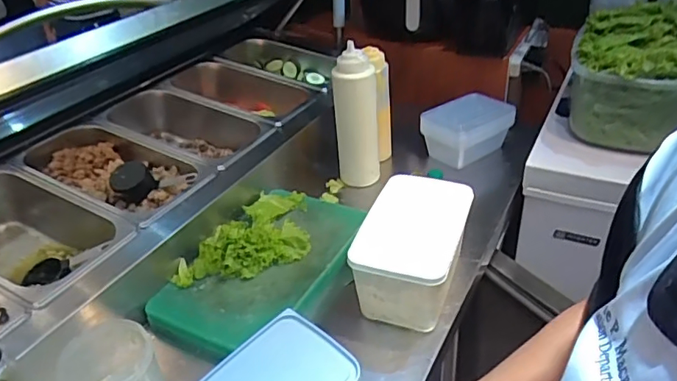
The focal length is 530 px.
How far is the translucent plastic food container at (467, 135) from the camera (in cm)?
110.1
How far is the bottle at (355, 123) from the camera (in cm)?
98.9
